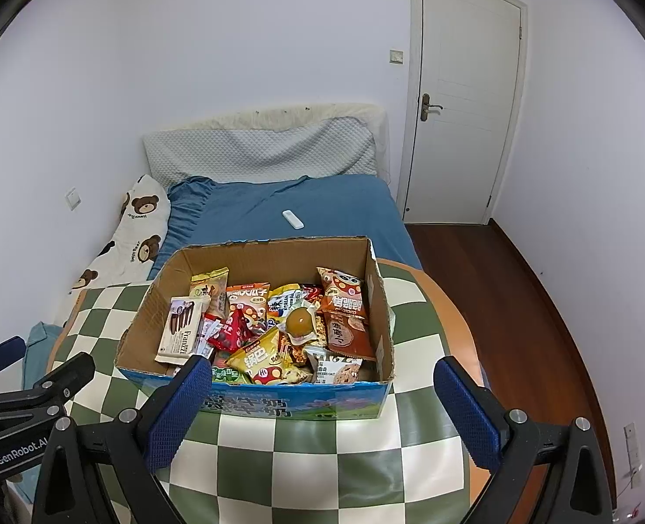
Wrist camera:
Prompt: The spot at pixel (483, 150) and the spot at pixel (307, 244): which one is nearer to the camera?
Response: spot at pixel (307, 244)

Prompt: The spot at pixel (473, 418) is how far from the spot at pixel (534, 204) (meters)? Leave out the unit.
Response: 2.02

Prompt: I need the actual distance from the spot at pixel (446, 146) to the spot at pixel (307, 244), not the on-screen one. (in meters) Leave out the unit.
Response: 1.65

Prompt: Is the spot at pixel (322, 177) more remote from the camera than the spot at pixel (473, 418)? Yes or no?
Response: Yes.

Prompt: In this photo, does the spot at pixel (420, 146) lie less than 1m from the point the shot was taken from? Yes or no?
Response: No.

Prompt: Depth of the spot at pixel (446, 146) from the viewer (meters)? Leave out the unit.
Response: 1.62

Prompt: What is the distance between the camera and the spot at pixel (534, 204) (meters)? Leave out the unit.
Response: 1.44

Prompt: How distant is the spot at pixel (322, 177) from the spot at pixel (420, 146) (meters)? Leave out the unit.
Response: 0.70

